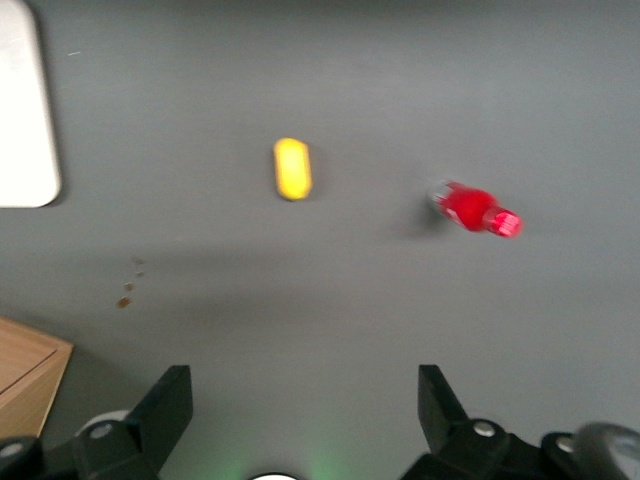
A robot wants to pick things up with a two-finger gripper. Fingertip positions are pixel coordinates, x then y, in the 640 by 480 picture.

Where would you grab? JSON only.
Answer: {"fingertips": [[487, 187], [494, 252]]}

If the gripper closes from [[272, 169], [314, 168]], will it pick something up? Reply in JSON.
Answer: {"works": true}

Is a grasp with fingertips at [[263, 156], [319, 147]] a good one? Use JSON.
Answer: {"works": true}

